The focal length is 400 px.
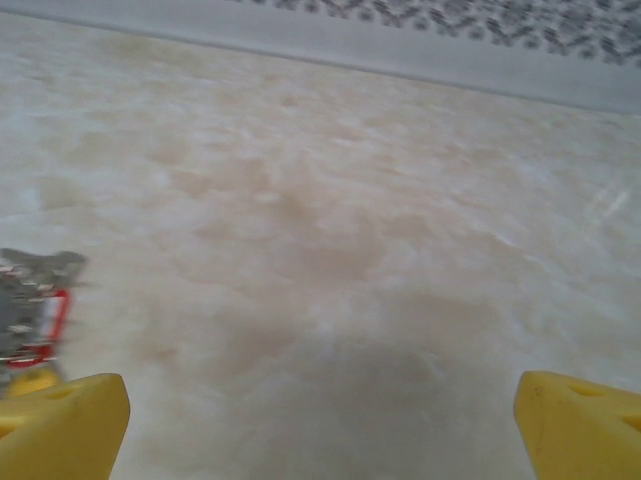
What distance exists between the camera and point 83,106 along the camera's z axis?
1.111 feet

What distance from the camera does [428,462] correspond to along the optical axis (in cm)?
18.7

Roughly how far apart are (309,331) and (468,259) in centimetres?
12.3

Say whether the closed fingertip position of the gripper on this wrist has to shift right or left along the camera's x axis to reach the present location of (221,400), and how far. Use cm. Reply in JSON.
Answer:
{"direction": "left", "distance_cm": 5.0}

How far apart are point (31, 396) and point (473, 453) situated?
18.9cm

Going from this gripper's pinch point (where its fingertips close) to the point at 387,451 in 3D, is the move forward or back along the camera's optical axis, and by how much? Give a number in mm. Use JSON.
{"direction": "forward", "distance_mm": 95}

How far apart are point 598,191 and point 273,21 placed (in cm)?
36.8

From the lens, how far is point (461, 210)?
300 millimetres

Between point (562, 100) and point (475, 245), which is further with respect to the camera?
point (562, 100)

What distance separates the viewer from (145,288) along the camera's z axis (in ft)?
0.76

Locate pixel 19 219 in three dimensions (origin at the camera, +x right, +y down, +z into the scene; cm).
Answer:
(-19.7, -1.6, 25.5)

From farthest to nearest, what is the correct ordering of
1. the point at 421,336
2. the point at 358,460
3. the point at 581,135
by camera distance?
the point at 581,135 → the point at 421,336 → the point at 358,460

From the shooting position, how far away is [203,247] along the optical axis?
0.837ft

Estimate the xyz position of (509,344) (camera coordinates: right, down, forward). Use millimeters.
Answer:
(111, 59, 231)

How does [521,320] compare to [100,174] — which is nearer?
[521,320]

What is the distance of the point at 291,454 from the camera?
18.3cm

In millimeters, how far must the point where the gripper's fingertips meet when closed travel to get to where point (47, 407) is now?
56

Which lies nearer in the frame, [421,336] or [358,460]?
[358,460]

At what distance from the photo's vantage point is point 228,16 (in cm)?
43.8

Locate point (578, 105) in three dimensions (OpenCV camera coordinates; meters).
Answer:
(0.292, -0.157, 0.441)

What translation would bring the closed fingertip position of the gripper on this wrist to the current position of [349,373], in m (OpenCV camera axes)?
(0.015, 0.034, 0.117)

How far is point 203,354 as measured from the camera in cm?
21.0

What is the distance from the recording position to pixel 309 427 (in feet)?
0.63

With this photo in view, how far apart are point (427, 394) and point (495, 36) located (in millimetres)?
389

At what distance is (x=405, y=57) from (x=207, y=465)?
1.424 ft

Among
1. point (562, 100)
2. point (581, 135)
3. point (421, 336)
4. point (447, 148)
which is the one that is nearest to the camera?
point (421, 336)

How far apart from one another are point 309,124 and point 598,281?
255mm
